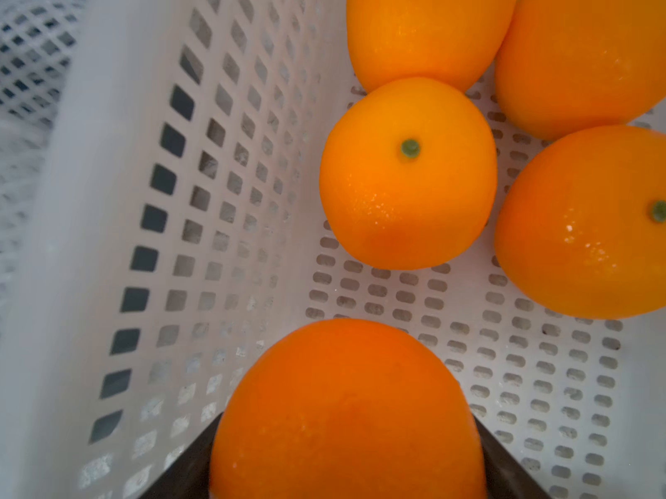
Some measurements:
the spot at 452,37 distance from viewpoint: 116 millimetres
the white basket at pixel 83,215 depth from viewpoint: 64 millimetres
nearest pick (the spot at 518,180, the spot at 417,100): the spot at 417,100
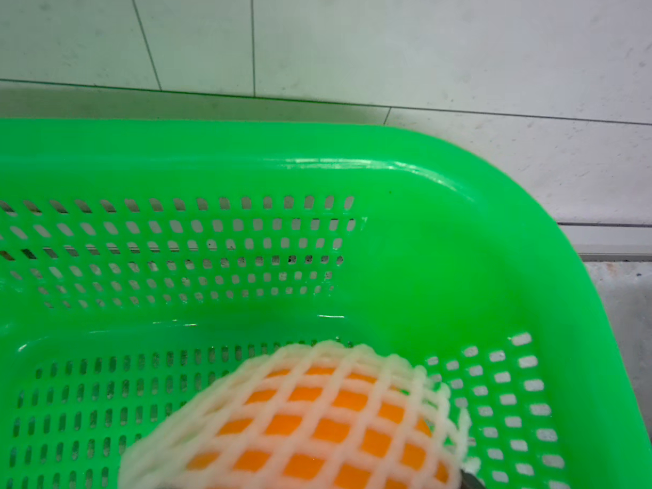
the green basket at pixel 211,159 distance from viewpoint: 108 millimetres
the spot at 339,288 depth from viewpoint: 175 millimetres
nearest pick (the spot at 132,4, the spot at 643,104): the spot at 132,4
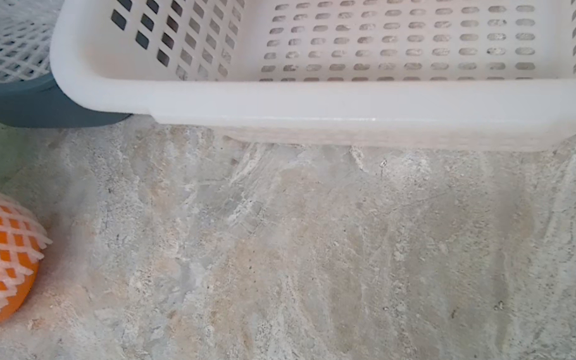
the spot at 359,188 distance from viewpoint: 247 millimetres
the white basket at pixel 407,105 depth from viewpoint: 144 millimetres
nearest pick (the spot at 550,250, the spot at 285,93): the spot at 285,93
